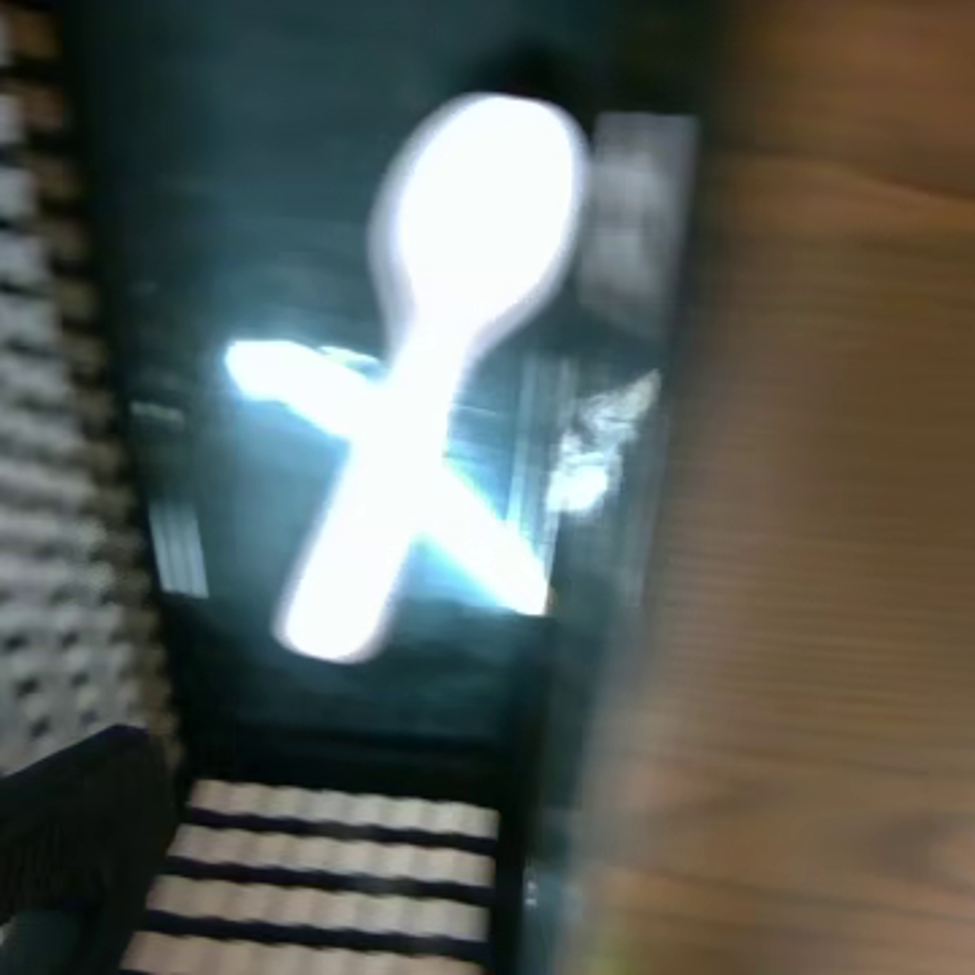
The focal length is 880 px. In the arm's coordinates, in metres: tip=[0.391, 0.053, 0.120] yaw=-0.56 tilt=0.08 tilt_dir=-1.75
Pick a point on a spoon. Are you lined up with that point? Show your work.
Spoon: pixel (478, 212)
Spot straight below the gripper: (561, 363)
Gap right in the picture ≈ -0.017 m
Gap up in the picture ≈ 0.038 m
Picture right, in the arm's axes = (cos(yaw), sin(yaw)) = (cos(-0.56), sin(-0.56)) = (0.847, -0.531)
Picture up, in the arm's axes = (-sin(yaw), cos(yaw)) = (0.531, 0.847)
Move = gap right × picture right + gap up × picture up = -0.017 × (0.847, -0.531) + 0.038 × (0.531, 0.847) = (0.006, 0.041) m
Goal = tip + move = (0.391, 0.053) + (0.006, 0.041) = (0.397, 0.094) m
Distance to move = √(0.006² + 0.041²) = 0.041 m
Lined up (within 0.02 m)? 0.041 ≥ 0.02, so no
